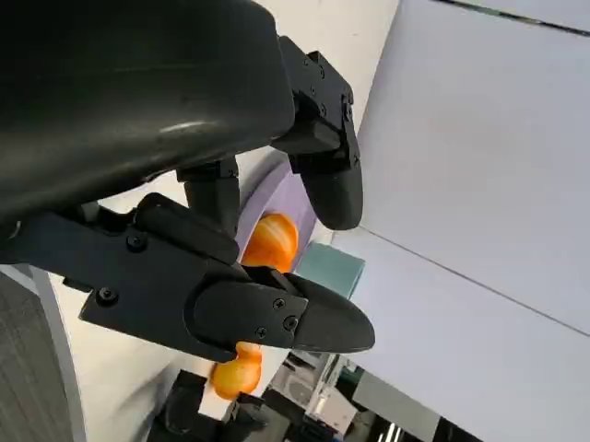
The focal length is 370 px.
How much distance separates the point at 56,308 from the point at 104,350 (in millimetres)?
66

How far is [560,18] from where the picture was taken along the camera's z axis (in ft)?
1.453

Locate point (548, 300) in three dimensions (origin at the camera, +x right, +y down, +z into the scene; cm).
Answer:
(40.1, 12.7, 58.1)

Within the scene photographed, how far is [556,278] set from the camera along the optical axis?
22.07 inches

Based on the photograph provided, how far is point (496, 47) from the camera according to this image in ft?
1.599

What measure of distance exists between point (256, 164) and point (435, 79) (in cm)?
36.0

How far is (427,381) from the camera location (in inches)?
30.93

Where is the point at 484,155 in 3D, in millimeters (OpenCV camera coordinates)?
(280, -103, 548)

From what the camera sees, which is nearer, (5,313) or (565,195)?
(565,195)

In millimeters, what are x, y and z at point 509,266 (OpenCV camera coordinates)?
(345, 73, 593)

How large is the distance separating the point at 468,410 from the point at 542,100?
62.7 cm

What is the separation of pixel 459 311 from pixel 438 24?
0.491 meters

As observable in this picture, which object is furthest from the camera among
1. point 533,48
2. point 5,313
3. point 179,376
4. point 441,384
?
point 5,313

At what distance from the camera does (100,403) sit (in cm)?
26.1

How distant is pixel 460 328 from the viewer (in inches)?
27.09

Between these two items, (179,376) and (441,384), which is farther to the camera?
(441,384)

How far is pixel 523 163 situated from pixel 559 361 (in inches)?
14.00

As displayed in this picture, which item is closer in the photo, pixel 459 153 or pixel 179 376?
pixel 179 376

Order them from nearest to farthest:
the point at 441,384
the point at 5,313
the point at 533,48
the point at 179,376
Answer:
1. the point at 179,376
2. the point at 533,48
3. the point at 441,384
4. the point at 5,313

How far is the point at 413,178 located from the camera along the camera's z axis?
62.2 centimetres

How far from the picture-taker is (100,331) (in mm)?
227

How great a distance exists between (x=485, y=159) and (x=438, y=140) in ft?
0.249

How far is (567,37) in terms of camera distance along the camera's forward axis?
1.464 feet
